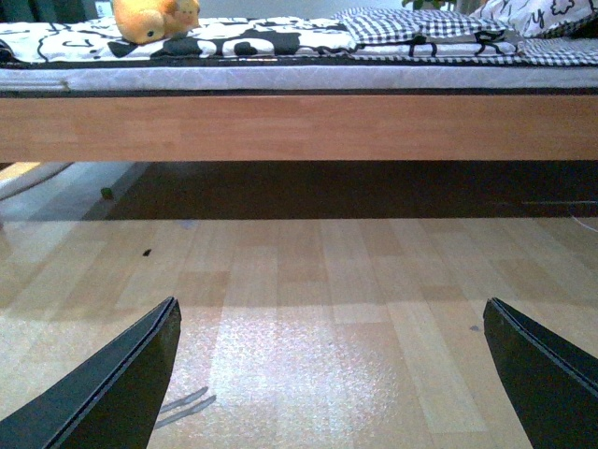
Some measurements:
The depth of the spot at pixel (280, 88) exceeds that of the spot at pixel (135, 421) by 83.5 cm.
Measured from the camera, the spot at pixel (19, 297) is 90.9 cm away.
The distance separating the spot at pixel (135, 421) and the spot at pixel (546, 330) is roughly 9.4 cm.
The scene depth at the spot at pixel (536, 398) is 8.2 cm.
Measured point to point, the spot at pixel (530, 420) and the spot at pixel (76, 386) are 9.7 cm apart.
